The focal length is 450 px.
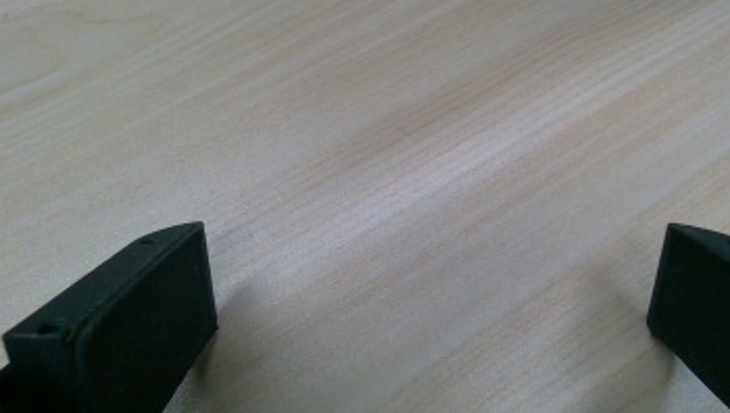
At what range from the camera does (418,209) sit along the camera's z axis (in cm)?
11.1

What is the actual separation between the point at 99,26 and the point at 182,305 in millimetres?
110

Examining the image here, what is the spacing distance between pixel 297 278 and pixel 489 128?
0.06 meters

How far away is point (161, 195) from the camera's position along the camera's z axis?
11.6 cm

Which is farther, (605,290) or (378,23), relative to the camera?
(378,23)

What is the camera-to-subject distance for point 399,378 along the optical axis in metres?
0.09

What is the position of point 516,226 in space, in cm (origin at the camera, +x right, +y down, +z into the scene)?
(3.7, 0.5, 10.8)

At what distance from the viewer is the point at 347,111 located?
12.5cm

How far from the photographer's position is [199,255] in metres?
0.08

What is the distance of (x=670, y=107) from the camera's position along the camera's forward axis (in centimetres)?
12.1

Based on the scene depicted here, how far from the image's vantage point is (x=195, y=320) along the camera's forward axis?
0.08 m

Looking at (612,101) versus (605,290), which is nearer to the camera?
(605,290)

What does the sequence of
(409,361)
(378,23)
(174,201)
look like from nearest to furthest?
(409,361)
(174,201)
(378,23)

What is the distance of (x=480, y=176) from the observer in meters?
0.11

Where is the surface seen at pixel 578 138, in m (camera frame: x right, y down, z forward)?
(0.057, -0.018, 0.118)

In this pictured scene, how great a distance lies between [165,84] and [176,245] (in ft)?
0.24

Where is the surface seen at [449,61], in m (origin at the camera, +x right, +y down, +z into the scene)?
(0.025, -0.042, 0.132)

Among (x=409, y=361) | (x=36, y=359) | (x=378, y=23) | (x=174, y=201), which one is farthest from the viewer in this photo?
(x=378, y=23)

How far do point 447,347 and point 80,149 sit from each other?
107 mm

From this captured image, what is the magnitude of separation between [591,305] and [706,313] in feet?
0.10

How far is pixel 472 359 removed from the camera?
0.10 m

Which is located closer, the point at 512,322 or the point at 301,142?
the point at 512,322
